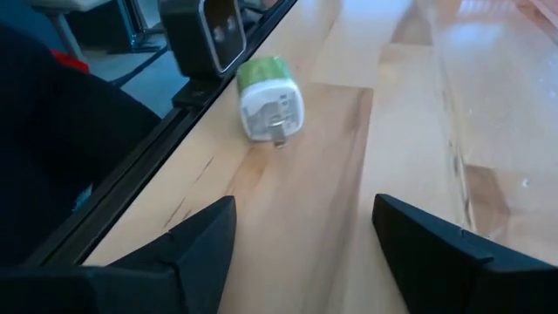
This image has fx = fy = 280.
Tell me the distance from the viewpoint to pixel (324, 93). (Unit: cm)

about 15.6 cm

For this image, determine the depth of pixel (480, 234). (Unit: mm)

about 99 mm

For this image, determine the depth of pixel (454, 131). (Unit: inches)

about 5.2 in

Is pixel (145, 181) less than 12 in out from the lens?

yes

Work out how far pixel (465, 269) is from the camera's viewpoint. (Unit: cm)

about 6.2 cm

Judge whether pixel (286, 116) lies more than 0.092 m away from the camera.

yes

